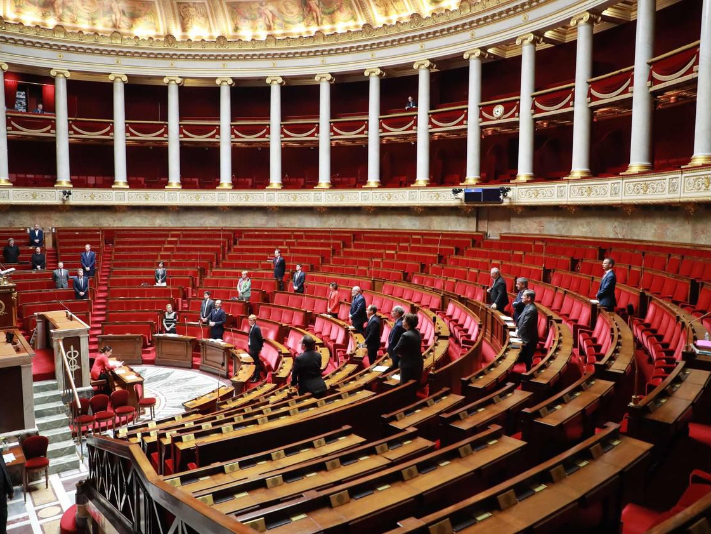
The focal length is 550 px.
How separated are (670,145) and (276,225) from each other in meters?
13.8

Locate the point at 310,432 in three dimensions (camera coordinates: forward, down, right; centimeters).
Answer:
(441, 131, -36)

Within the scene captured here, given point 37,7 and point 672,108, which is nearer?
point 672,108

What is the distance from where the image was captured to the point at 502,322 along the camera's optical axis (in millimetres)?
7515

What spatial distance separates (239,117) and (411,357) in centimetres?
2234

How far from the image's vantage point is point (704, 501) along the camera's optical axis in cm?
214

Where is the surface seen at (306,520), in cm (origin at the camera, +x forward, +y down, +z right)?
(259, 119, -23)

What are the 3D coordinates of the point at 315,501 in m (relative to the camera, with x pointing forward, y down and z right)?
(2.71, 1.15, -0.20)

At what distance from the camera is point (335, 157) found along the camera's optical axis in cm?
2482

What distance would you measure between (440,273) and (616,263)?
398 centimetres

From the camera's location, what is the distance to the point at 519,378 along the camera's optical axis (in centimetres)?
569

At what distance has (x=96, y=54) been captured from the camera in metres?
21.3

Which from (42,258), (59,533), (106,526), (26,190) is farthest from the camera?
(26,190)

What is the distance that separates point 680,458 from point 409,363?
2488mm

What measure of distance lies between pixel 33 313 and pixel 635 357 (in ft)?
39.9

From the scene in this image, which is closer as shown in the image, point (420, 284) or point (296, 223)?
point (420, 284)

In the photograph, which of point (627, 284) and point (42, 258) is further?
point (42, 258)

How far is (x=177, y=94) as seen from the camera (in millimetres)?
22358

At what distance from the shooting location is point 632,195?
41.3 feet

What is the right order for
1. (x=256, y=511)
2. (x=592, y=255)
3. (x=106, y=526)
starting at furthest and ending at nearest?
1. (x=592, y=255)
2. (x=106, y=526)
3. (x=256, y=511)

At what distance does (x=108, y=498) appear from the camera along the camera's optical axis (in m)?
4.64

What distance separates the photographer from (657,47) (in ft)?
51.6

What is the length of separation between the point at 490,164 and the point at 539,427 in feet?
61.4
